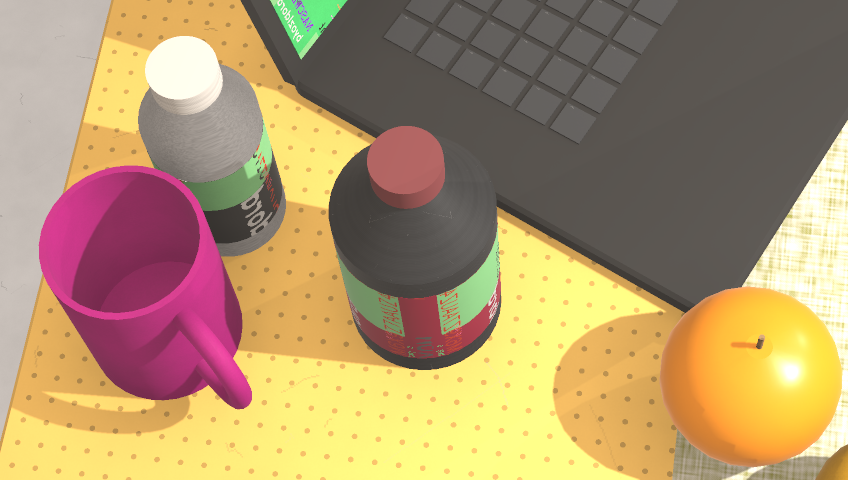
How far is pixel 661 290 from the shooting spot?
807 millimetres

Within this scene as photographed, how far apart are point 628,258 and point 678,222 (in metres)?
0.029

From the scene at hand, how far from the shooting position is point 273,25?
830 millimetres

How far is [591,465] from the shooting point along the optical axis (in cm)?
78.6

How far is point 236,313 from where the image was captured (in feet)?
2.649

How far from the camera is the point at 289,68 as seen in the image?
2.799 ft

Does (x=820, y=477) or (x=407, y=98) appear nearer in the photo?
(x=820, y=477)

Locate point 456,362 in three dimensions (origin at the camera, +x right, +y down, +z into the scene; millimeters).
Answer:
(15, 55, 809)

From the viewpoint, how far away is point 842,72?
2.778 ft

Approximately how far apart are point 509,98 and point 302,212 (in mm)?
112

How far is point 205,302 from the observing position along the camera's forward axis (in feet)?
2.472

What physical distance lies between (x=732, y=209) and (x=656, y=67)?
0.269 ft

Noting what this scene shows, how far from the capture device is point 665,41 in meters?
0.860

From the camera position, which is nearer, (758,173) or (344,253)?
(344,253)

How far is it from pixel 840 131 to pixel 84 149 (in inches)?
14.29

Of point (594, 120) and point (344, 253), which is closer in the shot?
point (344, 253)

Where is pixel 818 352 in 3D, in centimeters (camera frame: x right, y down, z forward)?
(16.2, 4.6, 73.4)
